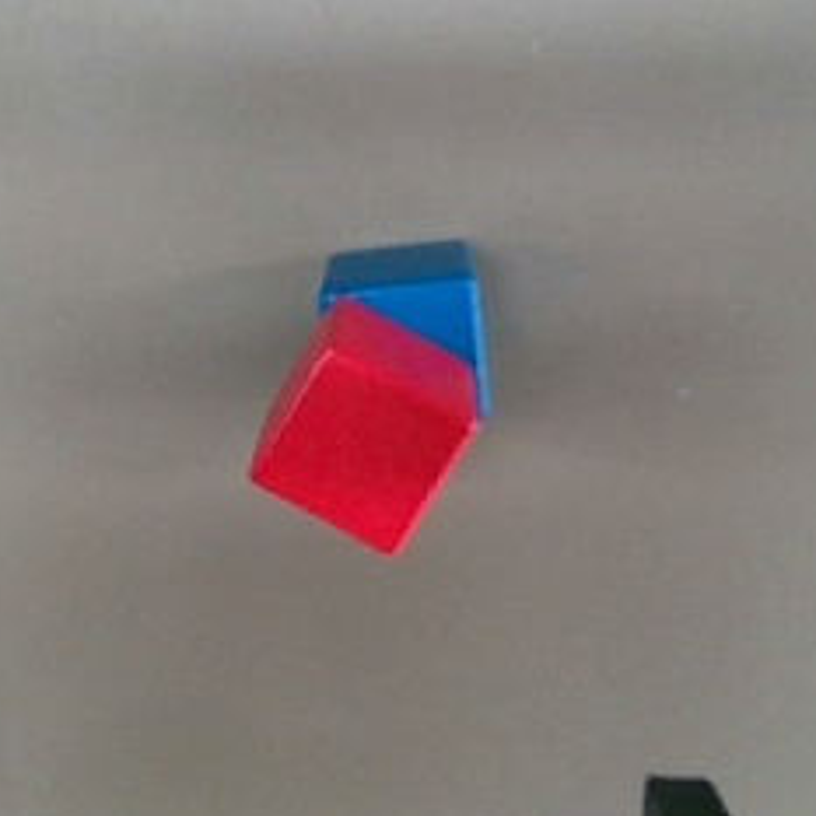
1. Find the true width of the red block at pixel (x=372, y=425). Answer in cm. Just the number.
5.3
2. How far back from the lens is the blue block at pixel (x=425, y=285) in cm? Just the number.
42.3
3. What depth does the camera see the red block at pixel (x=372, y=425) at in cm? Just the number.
38.7
